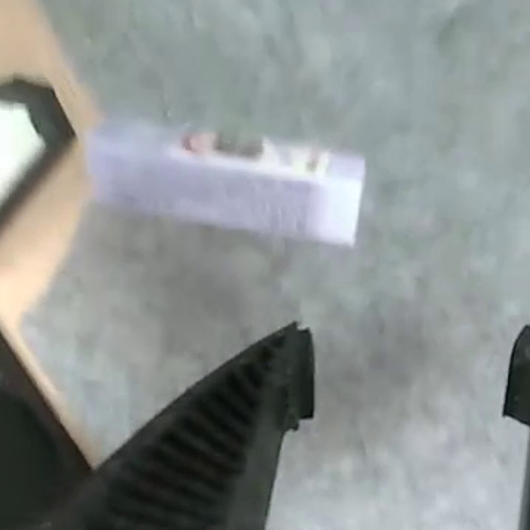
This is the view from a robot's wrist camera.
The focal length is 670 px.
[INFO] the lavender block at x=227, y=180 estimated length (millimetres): 63
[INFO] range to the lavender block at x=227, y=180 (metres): 0.155
